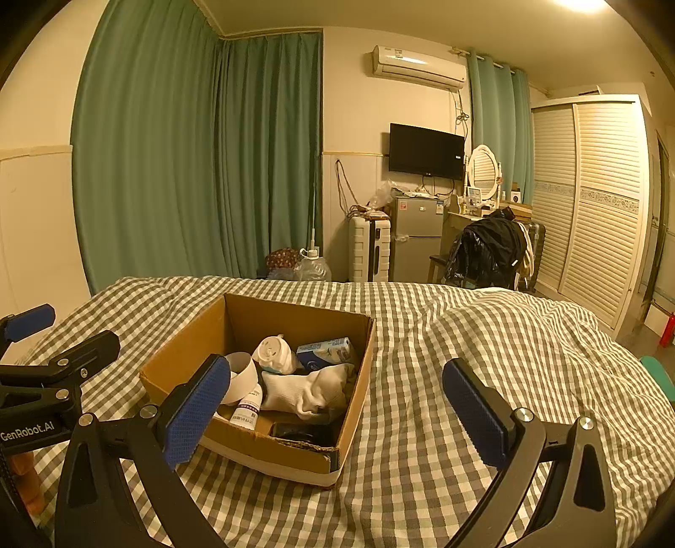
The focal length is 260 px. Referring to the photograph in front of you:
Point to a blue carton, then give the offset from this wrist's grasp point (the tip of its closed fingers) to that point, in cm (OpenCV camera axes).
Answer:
(325, 351), offset (-1.5, 4.6, 17.0)

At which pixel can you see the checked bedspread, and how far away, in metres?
(485, 358), 0.278 metres

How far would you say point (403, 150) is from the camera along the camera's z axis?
1.886 m

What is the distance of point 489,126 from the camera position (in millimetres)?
1789

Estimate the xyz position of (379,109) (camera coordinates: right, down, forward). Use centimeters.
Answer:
(34.8, -143.6, 180.5)

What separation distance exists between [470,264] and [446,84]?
69.20 inches

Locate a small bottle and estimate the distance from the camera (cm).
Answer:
(247, 411), 24.8 cm

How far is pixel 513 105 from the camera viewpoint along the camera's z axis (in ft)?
5.403

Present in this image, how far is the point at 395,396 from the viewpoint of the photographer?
0.931ft

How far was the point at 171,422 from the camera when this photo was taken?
2.25 inches

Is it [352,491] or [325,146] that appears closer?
[352,491]

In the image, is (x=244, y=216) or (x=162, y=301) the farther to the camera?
(x=244, y=216)

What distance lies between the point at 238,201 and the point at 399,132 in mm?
1458

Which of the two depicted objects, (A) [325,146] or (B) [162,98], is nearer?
(B) [162,98]

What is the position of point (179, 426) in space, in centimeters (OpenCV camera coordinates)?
(-4.9, 4.5, 6.0)

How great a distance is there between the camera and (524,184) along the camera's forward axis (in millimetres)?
1987

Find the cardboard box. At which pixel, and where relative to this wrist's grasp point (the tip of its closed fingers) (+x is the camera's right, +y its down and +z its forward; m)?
(295, 453), offset (-0.030, 0.086, 0.024)

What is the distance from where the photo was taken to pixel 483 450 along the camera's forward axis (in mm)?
61

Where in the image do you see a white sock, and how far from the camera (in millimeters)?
[306, 390], 266 millimeters

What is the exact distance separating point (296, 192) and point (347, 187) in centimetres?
43.5

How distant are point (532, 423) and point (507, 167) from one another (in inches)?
105.80

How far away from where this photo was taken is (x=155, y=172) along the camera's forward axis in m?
1.000
